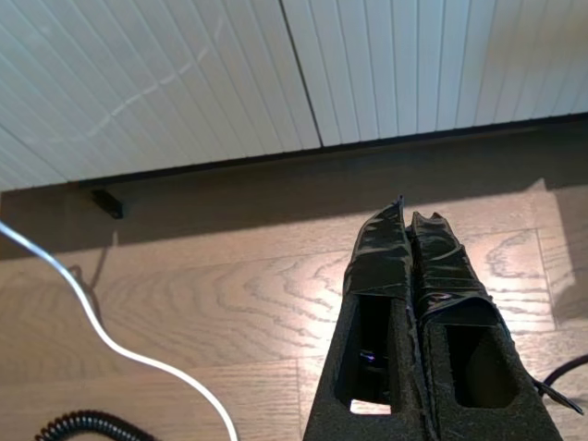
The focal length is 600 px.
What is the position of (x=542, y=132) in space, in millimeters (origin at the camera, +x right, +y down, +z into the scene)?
(331, -117, 801)

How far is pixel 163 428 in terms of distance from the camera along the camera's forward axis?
74.9 cm

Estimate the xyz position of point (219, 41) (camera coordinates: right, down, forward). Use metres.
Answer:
(-0.060, -0.148, 0.524)

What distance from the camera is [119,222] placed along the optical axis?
33.77 inches

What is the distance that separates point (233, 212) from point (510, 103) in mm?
383

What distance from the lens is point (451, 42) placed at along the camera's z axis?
54.4cm

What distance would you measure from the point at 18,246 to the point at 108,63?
0.427 metres

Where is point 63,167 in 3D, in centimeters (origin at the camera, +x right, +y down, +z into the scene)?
(-25.2, -5.7, 70.3)

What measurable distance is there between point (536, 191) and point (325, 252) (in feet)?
0.928

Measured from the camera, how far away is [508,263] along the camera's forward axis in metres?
0.745

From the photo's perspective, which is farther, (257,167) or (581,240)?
(257,167)

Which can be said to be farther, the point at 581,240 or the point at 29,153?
the point at 581,240

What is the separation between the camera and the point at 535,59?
0.572 meters

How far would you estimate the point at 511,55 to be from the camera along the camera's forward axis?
1.852ft

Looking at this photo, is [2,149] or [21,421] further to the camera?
[21,421]

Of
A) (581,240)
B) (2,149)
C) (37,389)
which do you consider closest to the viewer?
(2,149)

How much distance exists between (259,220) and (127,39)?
1.158 ft

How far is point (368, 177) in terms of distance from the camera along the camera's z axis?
2.695ft

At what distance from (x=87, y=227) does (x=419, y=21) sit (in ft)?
1.797

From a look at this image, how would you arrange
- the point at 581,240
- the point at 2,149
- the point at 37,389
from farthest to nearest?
the point at 37,389 > the point at 581,240 > the point at 2,149

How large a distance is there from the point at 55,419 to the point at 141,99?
0.437 m

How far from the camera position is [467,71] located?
58.3 cm

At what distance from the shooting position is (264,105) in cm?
61.8
